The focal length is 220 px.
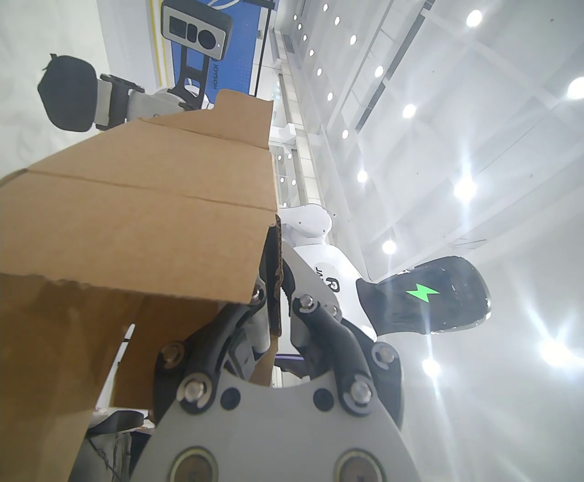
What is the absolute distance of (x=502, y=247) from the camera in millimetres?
3363

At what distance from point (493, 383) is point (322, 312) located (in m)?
5.081

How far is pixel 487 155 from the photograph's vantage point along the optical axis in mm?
3431

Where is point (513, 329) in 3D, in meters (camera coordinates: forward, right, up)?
(3.089, 3.622, -1.307)

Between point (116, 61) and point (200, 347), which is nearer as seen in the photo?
point (200, 347)

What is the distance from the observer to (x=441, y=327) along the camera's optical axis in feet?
1.517

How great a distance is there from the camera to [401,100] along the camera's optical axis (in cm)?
438.6

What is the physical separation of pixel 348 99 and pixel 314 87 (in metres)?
1.395

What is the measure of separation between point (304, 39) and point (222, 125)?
8604 millimetres

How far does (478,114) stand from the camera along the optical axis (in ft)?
11.279

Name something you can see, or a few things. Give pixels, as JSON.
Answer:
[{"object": "brown carton", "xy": [136, 206]}]

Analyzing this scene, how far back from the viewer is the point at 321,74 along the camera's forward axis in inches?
229.23

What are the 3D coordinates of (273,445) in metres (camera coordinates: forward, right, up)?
(0.049, -0.001, -0.047)

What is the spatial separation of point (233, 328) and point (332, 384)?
0.127ft

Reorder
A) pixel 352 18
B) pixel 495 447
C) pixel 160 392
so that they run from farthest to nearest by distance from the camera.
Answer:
1. pixel 352 18
2. pixel 495 447
3. pixel 160 392

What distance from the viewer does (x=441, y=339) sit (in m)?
3.786

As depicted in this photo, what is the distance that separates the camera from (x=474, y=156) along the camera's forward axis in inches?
140.73

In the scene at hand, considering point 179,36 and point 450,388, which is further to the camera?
point 450,388
